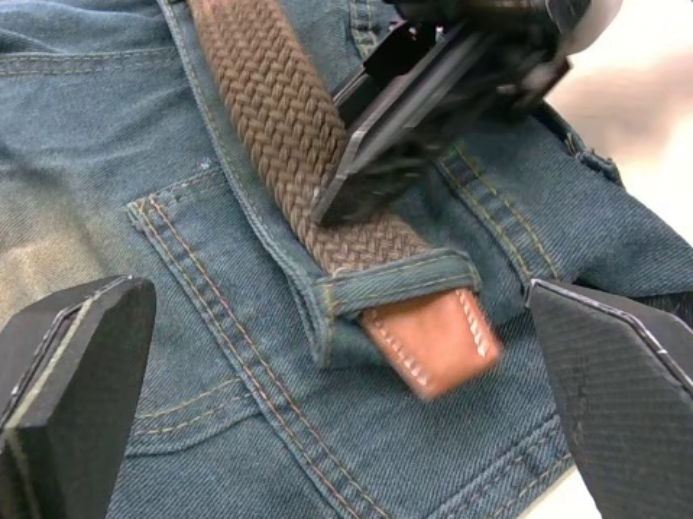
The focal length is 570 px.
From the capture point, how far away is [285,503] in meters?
0.156

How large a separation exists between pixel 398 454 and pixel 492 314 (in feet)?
0.157

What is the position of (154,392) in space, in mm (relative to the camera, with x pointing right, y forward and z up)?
(-60, 173, -41)

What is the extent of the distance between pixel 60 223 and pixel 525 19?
158 mm

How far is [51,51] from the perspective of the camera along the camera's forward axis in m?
0.227

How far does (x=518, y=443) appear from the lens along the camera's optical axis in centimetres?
15.9

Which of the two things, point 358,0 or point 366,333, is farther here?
point 358,0

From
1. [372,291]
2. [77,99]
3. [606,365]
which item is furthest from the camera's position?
[77,99]

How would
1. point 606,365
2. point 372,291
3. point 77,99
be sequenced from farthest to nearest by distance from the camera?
point 77,99 → point 372,291 → point 606,365

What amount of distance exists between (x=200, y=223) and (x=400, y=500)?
0.108 m

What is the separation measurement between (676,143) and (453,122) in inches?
4.45

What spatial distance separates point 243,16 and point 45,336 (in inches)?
6.96

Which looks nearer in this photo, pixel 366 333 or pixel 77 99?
pixel 366 333

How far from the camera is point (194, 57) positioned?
21.7 cm

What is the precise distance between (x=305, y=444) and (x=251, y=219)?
73 millimetres

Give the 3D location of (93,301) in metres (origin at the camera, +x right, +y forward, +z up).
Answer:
(-0.032, 0.070, -0.005)

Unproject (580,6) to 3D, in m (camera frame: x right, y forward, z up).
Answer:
(0.056, 0.141, 0.061)

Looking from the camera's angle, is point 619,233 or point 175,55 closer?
point 619,233

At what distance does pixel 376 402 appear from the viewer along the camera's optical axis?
0.549ft

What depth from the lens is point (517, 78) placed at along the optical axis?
0.526 feet

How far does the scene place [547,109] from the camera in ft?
0.635

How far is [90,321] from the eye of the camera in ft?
0.213

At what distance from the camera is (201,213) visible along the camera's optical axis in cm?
19.3
